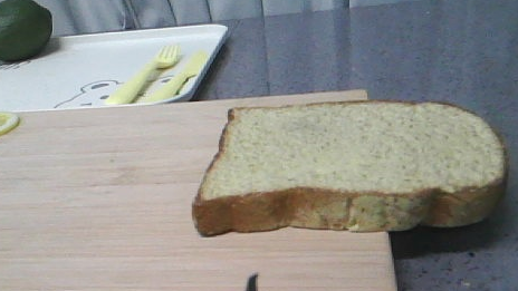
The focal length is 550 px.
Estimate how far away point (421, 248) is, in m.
0.256
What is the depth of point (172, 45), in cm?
63.7
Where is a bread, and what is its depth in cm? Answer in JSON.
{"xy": [364, 166], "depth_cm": 26.2}
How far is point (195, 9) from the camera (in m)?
0.740
